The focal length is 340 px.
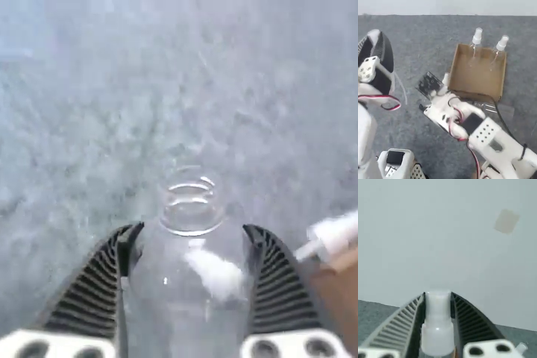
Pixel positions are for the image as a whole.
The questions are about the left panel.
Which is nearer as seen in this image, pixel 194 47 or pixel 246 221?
pixel 246 221

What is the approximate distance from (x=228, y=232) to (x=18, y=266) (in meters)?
0.14

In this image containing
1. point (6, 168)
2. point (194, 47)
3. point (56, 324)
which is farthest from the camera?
point (194, 47)

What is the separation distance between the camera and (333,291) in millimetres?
181

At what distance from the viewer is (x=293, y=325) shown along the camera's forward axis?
0.271 ft

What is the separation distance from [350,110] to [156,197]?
186 millimetres

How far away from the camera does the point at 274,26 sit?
1.051 ft

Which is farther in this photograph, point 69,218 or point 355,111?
point 355,111

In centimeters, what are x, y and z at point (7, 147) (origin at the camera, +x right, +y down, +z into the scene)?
(-12.5, -2.3, 26.0)

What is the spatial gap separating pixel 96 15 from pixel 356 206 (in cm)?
28.0

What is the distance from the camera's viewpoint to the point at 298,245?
0.768 ft

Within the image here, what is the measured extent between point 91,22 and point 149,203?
0.596ft

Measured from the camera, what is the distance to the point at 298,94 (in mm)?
289

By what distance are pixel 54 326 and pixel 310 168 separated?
0.23 meters

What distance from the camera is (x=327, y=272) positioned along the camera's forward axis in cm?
18.3

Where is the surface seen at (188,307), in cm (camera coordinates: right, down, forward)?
(0.6, 8.3, 21.7)

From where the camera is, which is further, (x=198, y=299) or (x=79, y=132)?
(x=79, y=132)

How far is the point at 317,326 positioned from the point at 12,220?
0.703ft

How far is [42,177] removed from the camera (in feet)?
0.82

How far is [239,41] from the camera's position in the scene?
31.0 centimetres

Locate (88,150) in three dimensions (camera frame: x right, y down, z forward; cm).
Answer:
(-6.8, -2.1, 26.0)

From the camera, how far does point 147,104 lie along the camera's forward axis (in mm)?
279

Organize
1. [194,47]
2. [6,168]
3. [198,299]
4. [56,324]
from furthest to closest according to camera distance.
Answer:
[194,47] > [6,168] > [198,299] > [56,324]
